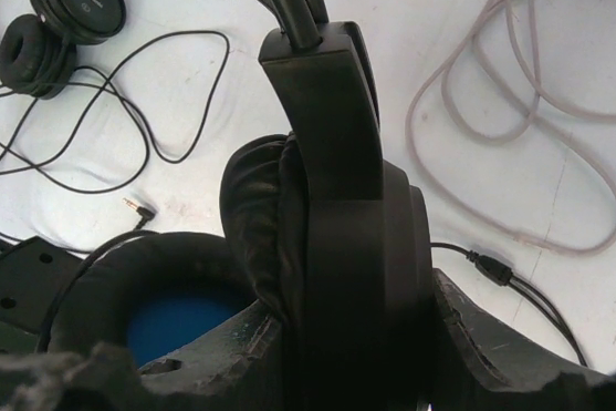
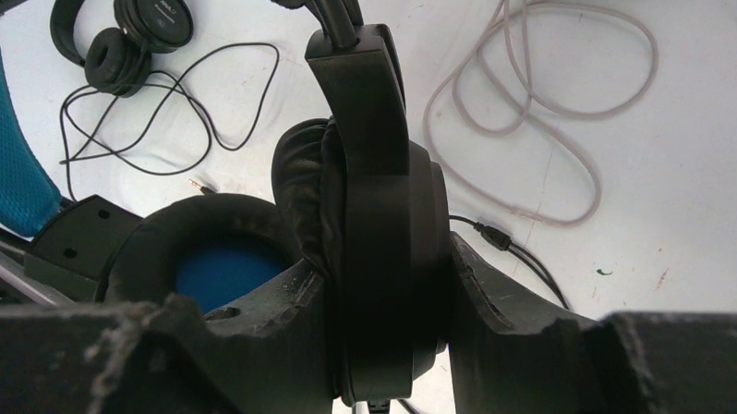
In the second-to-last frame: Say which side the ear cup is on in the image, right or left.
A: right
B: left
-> B
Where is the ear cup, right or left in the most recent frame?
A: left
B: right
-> A
